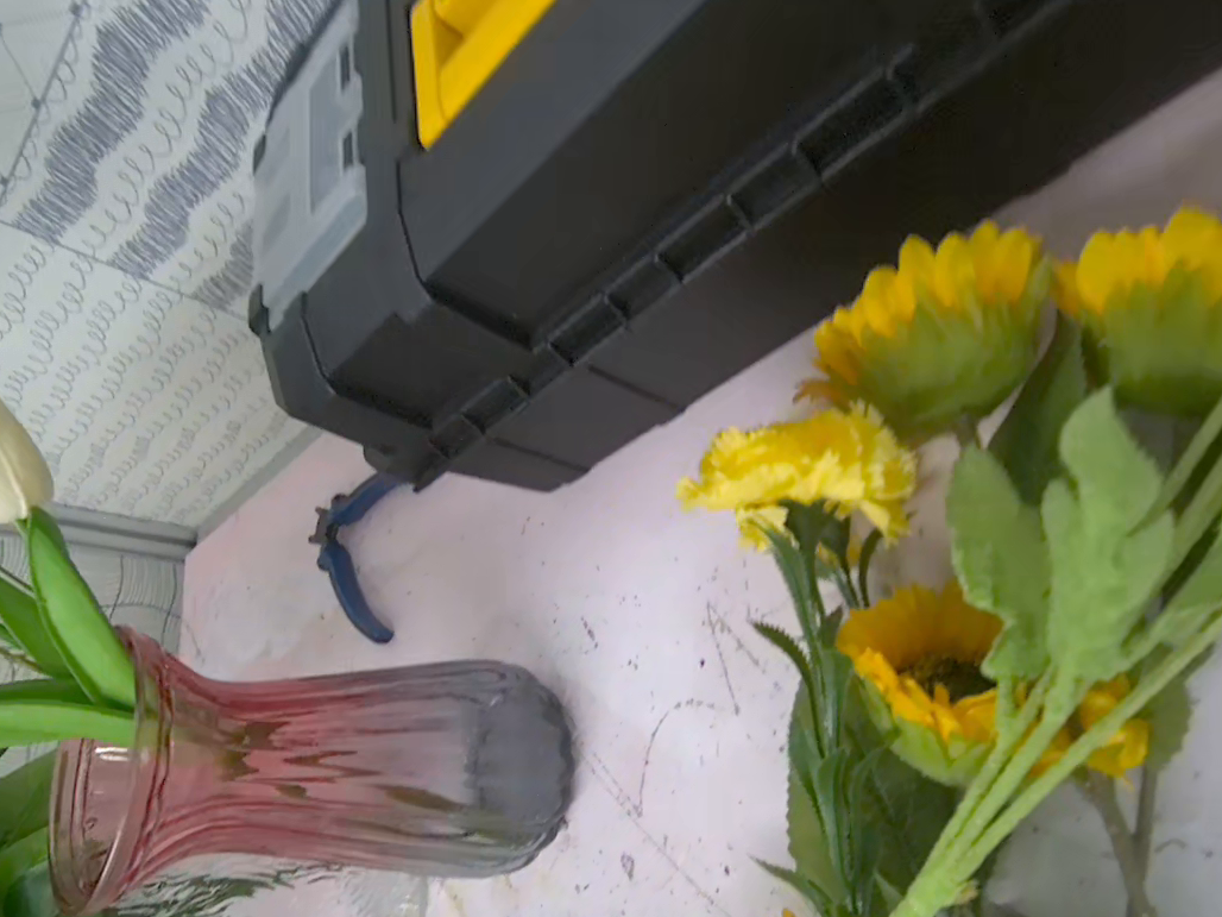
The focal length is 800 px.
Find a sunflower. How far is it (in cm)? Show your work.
Position in the image: (930, 346)
Opposite edges: (861, 292), (1031, 365)
Size in pixels = √((1031 − 861)² + (365 − 292)²) = 185 px
True size ≈ 6.1 cm
Distance from the camera = focal length × true size ÷ size in pixels = 800 × 6.1 ÷ 185 = 26.4 cm
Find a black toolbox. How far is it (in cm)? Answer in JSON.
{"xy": [882, 10], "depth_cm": 22.6}
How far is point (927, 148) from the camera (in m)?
0.27
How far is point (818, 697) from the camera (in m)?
0.27
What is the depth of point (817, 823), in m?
0.28
